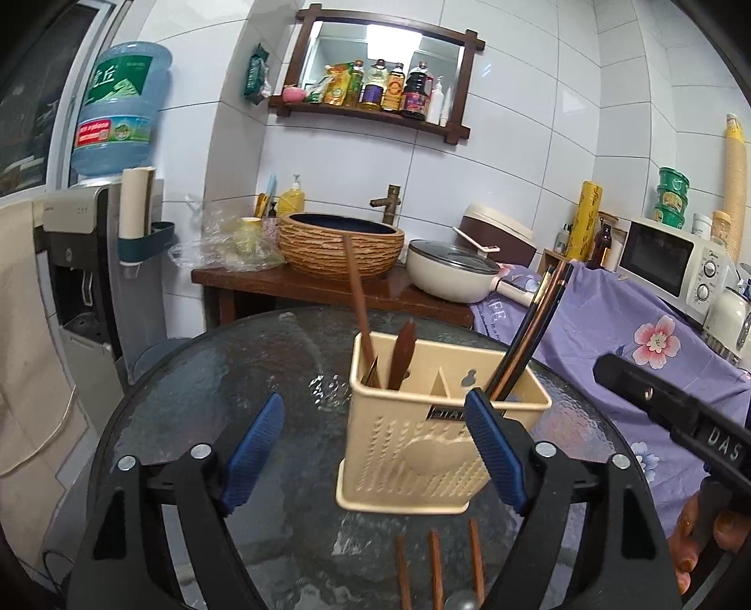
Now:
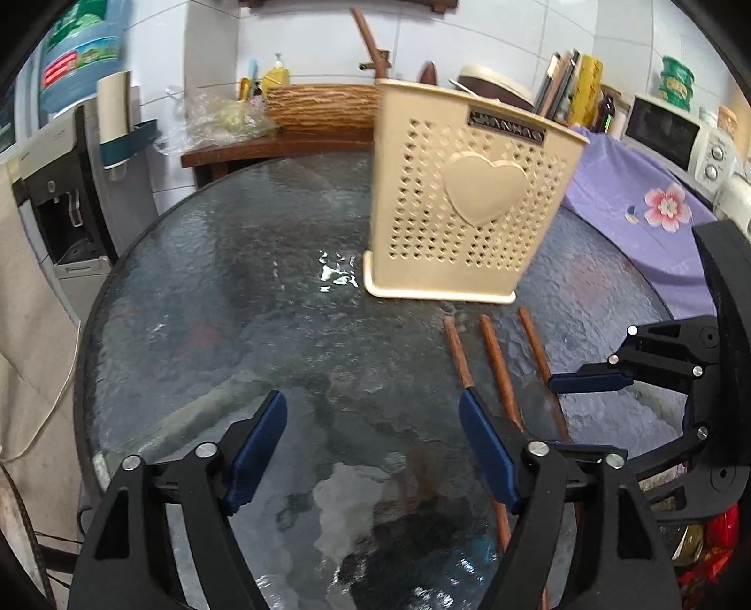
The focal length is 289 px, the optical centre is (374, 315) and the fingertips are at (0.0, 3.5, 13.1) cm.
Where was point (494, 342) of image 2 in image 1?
[437, 555]
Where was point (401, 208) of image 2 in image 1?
[366, 466]
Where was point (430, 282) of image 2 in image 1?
[390, 502]
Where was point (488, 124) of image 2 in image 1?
[446, 416]
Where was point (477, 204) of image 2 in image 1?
[431, 466]
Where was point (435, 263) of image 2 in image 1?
[394, 493]
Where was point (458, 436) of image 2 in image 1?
out of view
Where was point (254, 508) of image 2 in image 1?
out of view
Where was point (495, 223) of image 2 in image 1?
[448, 472]
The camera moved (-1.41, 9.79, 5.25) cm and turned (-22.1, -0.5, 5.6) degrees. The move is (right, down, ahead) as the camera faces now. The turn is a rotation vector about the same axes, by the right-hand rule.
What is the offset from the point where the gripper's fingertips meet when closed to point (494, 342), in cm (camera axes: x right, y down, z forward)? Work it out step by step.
Match in image 1: (437, 555)
Lens distortion: too large to triangulate
Depth by eye ≈ 19.5 cm
Right of the camera ≈ 8.6 cm
Down from the camera ≈ 2.0 cm
From the fingertips = (right, down, depth) − fingertips = (8.6, 2.0, 19.5) − (0.0, 3.5, 13.1) = (8.6, -1.5, 6.4) cm
Between the fingers? no
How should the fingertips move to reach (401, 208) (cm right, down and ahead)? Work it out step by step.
Match in image 1: (366, 466)
Lens distortion: too large to triangulate
Depth by eye ≈ 16.9 cm
Right of the camera ≈ 1.6 cm
Down from the camera ≈ -6.6 cm
From the fingertips = (right, down, depth) − fingertips = (1.6, -6.6, 16.9) − (0.0, 3.5, 13.1) = (1.6, -10.1, 3.8) cm
Between the fingers? no
